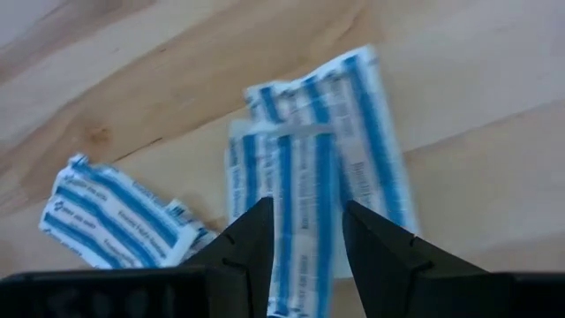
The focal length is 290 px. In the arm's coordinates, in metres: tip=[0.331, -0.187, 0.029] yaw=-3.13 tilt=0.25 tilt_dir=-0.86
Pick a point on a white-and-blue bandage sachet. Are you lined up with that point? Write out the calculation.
White-and-blue bandage sachet: at (126, 230)
Where the gripper would land: (312, 208)
Offset right in the image ≈ -0.097 m
Offset up in the image ≈ -0.023 m
Image right, in the arm's axes = (cos(yaw), sin(yaw)) = (cos(-3.13), sin(-3.13)) = (-1.000, -0.012)
Image up, in the arm's axes = (-sin(yaw), cos(yaw)) = (0.012, -1.000)
Move = offset right × image right + offset up × image up = -0.097 × (-1.000, -0.012) + (-0.023) × (0.012, -1.000) = (0.097, 0.024) m
New position = tip + move = (0.331, -0.187) + (0.097, 0.024) = (0.428, -0.163) m
Length of the move = √(0.097² + 0.024²) = 0.100 m
Lined up (within 0.02 m)? 0.100 ≥ 0.02, so no
